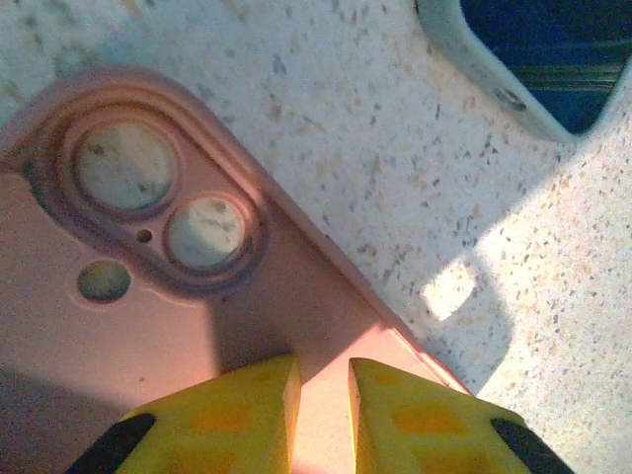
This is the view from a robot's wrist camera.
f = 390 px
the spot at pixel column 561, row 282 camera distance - 15.0 centimeters
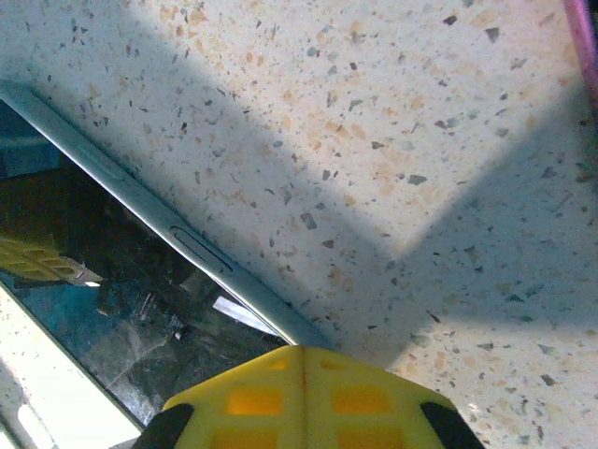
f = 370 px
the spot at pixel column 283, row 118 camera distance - 9.0 centimeters
